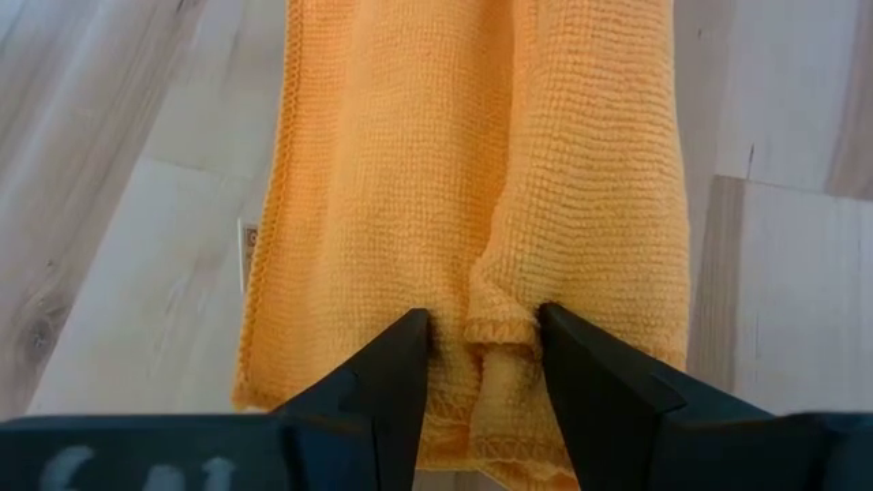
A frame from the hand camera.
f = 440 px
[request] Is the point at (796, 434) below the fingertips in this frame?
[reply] Yes.
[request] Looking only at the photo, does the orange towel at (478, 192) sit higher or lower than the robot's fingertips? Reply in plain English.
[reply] In the photo, the orange towel at (478, 192) appears higher than the robot's fingertips.
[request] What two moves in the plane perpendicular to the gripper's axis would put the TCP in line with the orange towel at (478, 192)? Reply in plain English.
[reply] To line the gripper up with the orange towel at (478, 192) in its own frame, it should move 0.1 centimeters to the left and 3.1 centimeters up.
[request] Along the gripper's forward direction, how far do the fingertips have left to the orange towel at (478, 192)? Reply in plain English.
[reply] The forward distance from the fingertips along the tool axis to the orange towel at (478, 192) is 1.3 centimeters.
